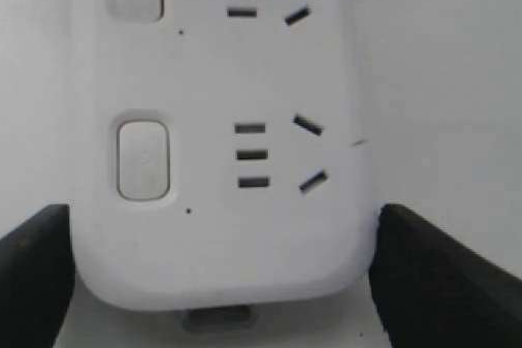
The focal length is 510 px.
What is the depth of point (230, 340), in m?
0.135
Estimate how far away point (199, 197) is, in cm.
11.0
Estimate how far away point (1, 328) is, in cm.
6.6
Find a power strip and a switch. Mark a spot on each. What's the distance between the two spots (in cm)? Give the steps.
Power strip: pixel (222, 181), depth ~ 11.2 cm
Switch: pixel (142, 138), depth ~ 11.2 cm
Gap across the image ~ 2.0 cm
Depth gap = 11.2 - 11.2 = 0.0 cm
Distance = sqrt(gap across the image**2 + depth gap**2) = sqrt(2.0**2 + 0.0**2) = 2.0 cm
